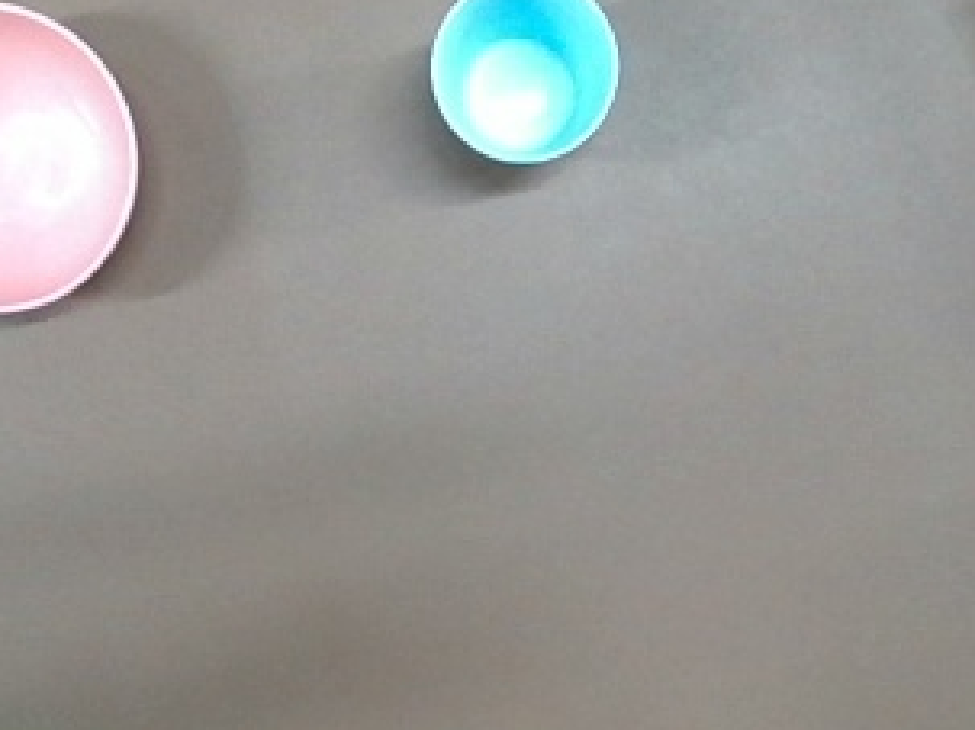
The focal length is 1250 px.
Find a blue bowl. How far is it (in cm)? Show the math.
Pixel: (522, 69)
Edge pixels: (432, 69), (616, 69)
Size in pixels = 616 − 432 = 184 px
Real size ≈ 8.0 cm
Distance from the camera = focal length × real size / size in pixels = 1250 × 8.0 / 184 = 54.3 cm
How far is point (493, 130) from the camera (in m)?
0.58
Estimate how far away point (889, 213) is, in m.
0.59
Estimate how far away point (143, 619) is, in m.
0.62
